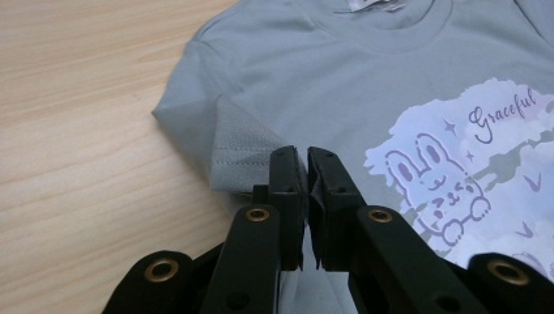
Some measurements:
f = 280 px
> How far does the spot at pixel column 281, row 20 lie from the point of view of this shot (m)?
0.223 meters
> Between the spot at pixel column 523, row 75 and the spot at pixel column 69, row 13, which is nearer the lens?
the spot at pixel column 69, row 13
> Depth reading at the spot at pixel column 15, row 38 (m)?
0.176 meters
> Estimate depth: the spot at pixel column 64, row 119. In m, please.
0.165 meters
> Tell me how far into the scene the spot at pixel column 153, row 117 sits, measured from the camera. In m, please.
0.176 meters
